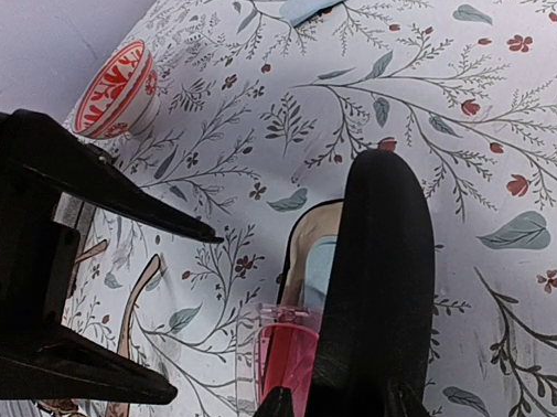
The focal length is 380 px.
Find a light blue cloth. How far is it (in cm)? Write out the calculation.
Pixel: (321, 256)
Opposite edges: (311, 308), (324, 237)
Apparent size = √((324 − 311)² + (308 − 237)²) = 72 px
Physical size ≈ 3.5 cm
Depth = focal length × physical size / apparent size = 380 × 3.5 / 72 = 18.5 cm
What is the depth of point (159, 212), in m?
0.12
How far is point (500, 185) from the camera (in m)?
0.17
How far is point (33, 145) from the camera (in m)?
0.10
